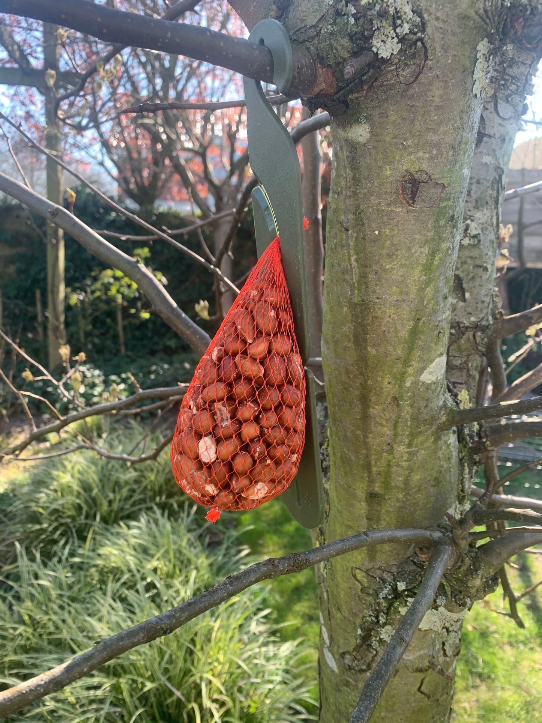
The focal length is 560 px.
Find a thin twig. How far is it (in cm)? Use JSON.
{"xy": [200, 105], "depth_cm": 43.1}
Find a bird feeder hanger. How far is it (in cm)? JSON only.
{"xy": [290, 232], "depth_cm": 32.8}
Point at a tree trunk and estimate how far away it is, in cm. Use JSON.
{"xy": [396, 354], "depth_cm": 33.7}
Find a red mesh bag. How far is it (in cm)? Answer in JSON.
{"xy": [245, 402], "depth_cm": 33.1}
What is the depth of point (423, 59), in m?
0.291
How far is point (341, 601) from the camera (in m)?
0.410
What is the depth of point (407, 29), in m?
0.285
